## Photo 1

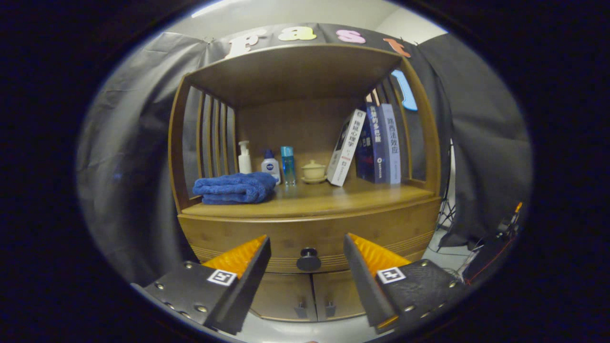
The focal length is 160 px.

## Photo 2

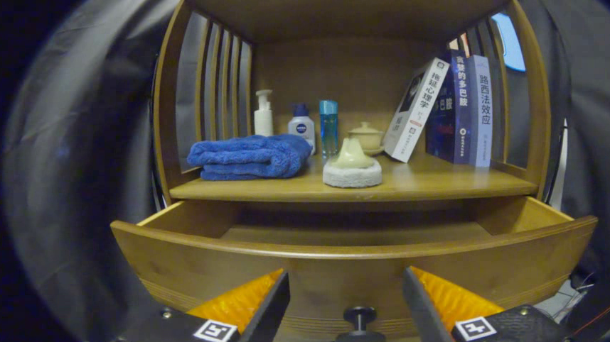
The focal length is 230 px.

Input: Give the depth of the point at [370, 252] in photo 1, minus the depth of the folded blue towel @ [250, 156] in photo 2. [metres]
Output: -0.222
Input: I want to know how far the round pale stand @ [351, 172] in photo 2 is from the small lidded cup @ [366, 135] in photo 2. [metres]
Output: 0.240
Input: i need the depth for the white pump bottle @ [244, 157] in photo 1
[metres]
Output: 0.514
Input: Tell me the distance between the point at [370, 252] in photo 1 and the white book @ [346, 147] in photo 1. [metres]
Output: 0.354
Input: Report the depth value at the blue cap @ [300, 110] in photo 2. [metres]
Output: 0.535
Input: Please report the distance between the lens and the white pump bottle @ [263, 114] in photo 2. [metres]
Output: 0.540
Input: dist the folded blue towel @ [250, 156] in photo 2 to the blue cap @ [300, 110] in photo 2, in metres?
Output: 0.261
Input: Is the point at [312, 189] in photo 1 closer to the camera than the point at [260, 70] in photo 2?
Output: yes
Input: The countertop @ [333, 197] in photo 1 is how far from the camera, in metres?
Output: 0.322
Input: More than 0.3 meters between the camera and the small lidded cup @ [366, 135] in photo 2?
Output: yes
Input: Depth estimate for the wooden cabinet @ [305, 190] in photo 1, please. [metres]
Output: 0.409
